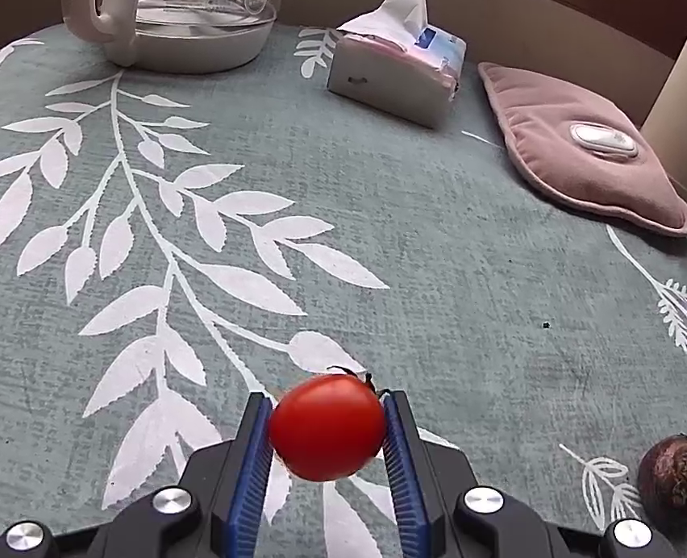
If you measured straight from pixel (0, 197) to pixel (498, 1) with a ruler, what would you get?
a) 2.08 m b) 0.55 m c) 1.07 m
b
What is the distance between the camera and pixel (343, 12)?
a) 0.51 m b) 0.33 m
a
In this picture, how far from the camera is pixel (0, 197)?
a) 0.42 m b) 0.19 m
b
